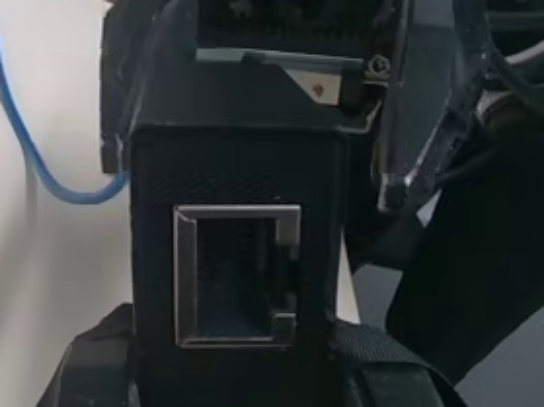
Query: How far are pixel (18, 145) and pixel (375, 22) from each other? (in meters) A rough figure will do.
Result: about 0.25 m
Query: Compute the depth of pixel (322, 203) in camera coordinates. (in meters) A rough figure will do.
Result: about 0.08 m
Query: Give the depth of pixel (470, 41) relative to the camera. (in meters) A rough figure will do.
Result: about 0.14 m
Query: How far into the scene is pixel (236, 222), counting from the camera? (in meters) A rough figure will do.
Result: about 0.08 m
Query: Does the camera see pixel (375, 22) from a shorter distance than pixel (69, 189)?
Result: yes
Query: i need the depth for pixel (14, 49)
(in meters) A rough figure will do.
Result: about 0.46 m
